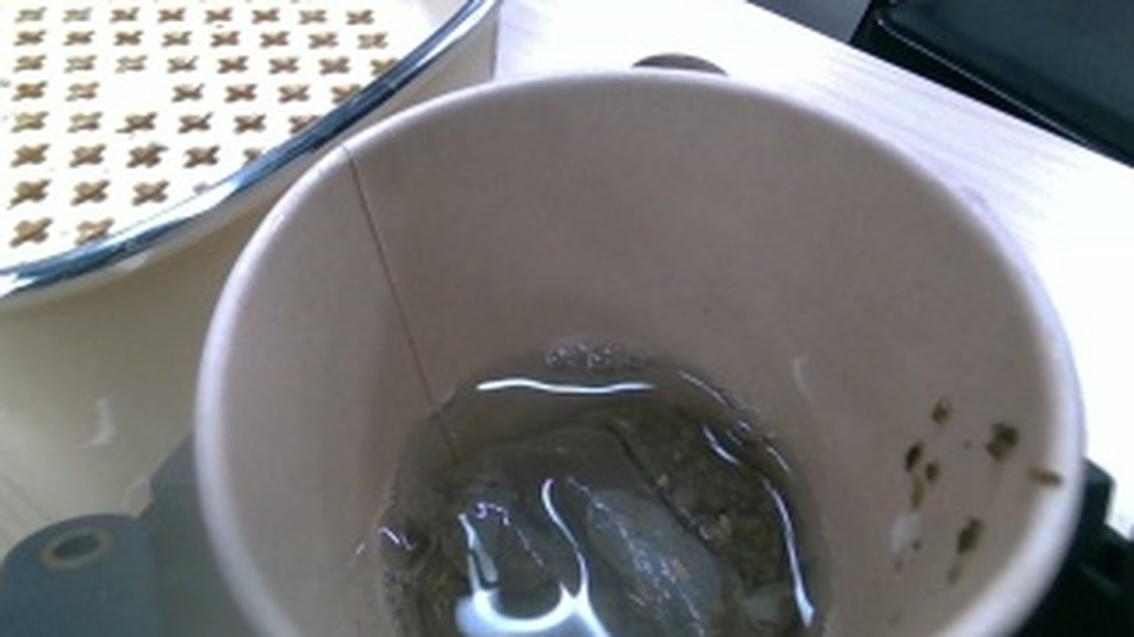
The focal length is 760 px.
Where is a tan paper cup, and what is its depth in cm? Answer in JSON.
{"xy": [652, 208], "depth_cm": 11.1}
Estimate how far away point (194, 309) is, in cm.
11.1
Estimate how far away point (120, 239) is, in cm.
9.5
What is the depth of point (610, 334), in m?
0.14
